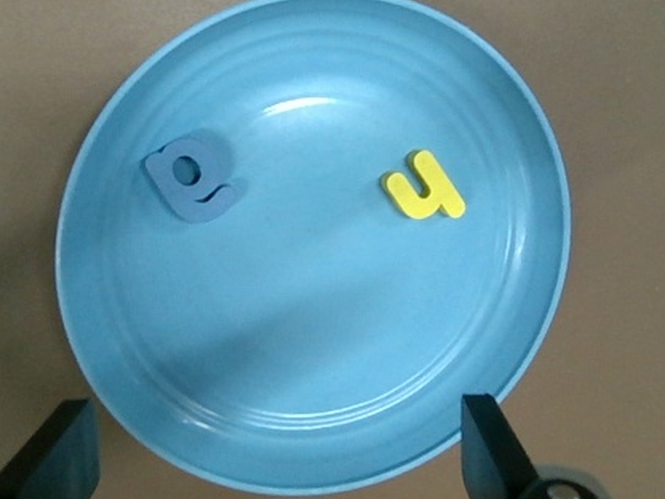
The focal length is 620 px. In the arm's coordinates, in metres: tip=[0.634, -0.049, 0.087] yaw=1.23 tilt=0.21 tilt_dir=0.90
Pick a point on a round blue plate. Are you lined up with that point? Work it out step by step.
Round blue plate: at (288, 435)
Where the gripper would land: (250, 292)
Error right in the image ≈ 0.012 m
Error up in the image ≈ -0.061 m
Image right, in the arm's axes = (cos(yaw), sin(yaw)) = (cos(1.23), sin(1.23)) = (0.334, 0.942)
Image up, in the arm's axes = (-sin(yaw), cos(yaw)) = (-0.942, 0.334)
Move = error right × image right + error up × image up = 0.012 × (0.334, 0.942) + (-0.061) × (-0.942, 0.334) = (0.061, -0.009) m
Goal = tip + move = (0.634, -0.049) + (0.061, -0.009) = (0.695, -0.058) m
Length of the move = √(0.061² + (-0.009)²) = 0.062 m
Lined up (within 0.02 m)? 0.062 ≥ 0.02, so no
